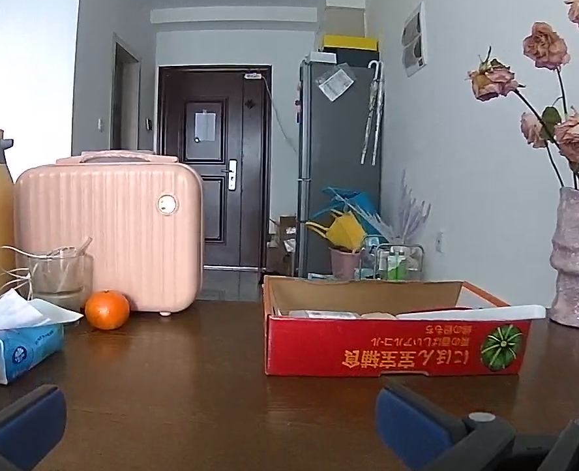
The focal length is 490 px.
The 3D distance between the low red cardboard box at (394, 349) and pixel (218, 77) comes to 15.7 feet.
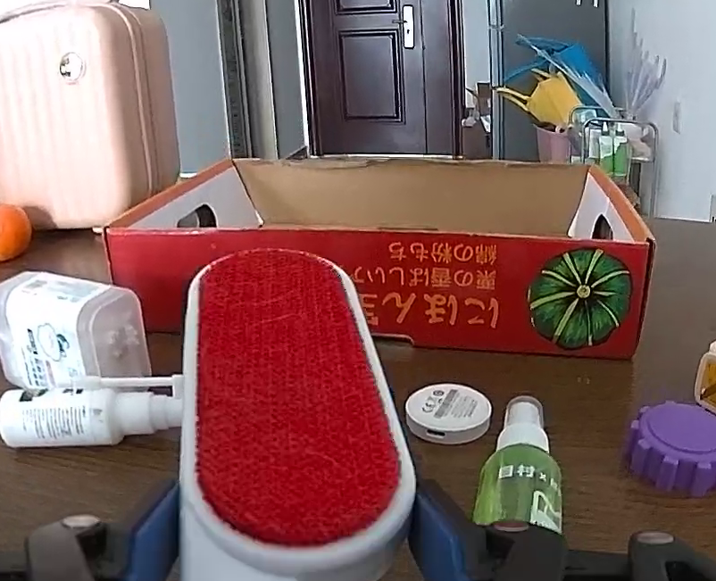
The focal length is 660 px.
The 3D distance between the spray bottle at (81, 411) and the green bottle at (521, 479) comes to 0.6 feet.
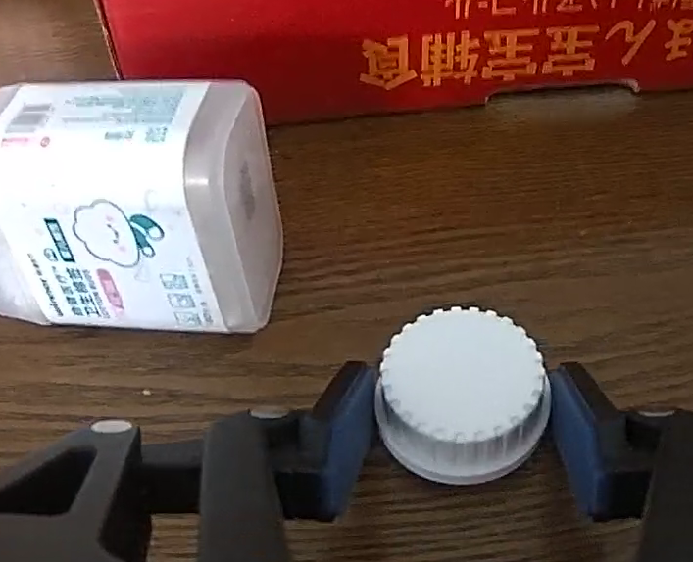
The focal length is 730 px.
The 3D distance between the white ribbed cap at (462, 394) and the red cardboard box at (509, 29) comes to 0.5 feet.
